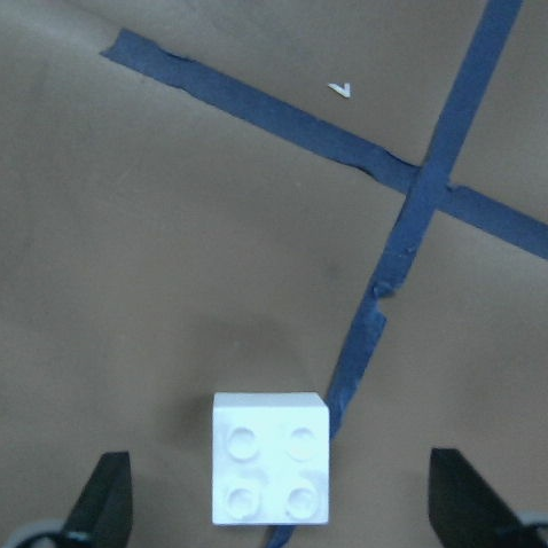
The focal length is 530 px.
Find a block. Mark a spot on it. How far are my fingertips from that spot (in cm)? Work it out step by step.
Where the fingertips would meet: pixel (277, 467), depth ≈ 16.0 cm
Block: pixel (271, 436), depth ≈ 14.3 cm
Forward = object depth − fingertip depth = 14.3 − 16.0 = -1.7 cm
Right of the fingertips ≈ -0.3 cm
Down from the fingertips ≈ -1.5 cm
Total distance = √(forward² + right² + down²) = √((-1.7)² + (-0.3)² + (-1.5)²) = 2.3 cm
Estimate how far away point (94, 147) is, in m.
0.16
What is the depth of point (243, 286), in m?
0.16
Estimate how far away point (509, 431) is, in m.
0.17
